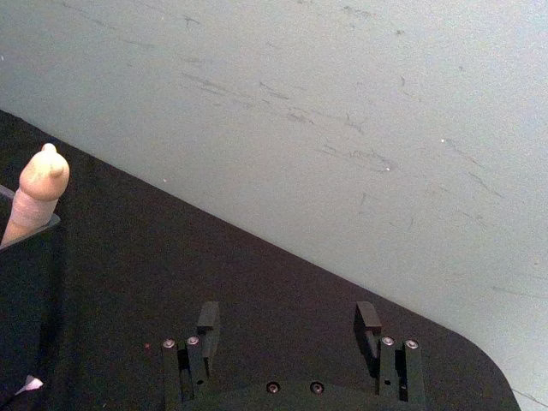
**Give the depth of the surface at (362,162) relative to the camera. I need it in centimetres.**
About 38.8 centimetres.

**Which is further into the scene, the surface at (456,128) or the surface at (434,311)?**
I'd go with the surface at (434,311).

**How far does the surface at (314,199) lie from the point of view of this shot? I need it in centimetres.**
The camera is 42.0 centimetres from the surface at (314,199).

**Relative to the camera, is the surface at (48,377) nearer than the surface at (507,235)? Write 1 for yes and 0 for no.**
1

